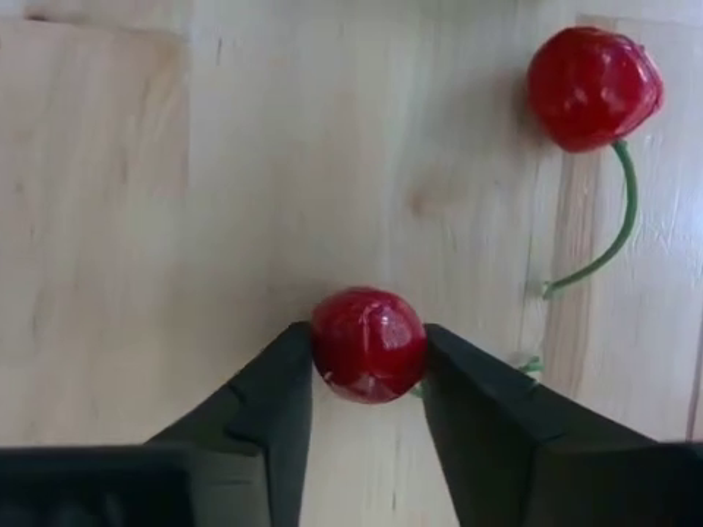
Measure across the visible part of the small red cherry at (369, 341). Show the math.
Real size ≈ 2.3 cm
Endpoints: (369, 287), (369, 403)
Size in pixels = 403 − 287 = 116 px
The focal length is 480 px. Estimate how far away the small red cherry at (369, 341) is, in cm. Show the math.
Distance from the camera = focal length × real size / size in pixels = 480 × 2.3 / 116 = 9.5 cm
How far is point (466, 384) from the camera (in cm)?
7.9
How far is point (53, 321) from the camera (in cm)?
10.5
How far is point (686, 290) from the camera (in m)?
0.121
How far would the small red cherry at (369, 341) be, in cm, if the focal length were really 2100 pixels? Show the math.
Distance from the camera = focal length × real size / size in pixels = 2100 × 2.3 / 116 = 41.6 cm
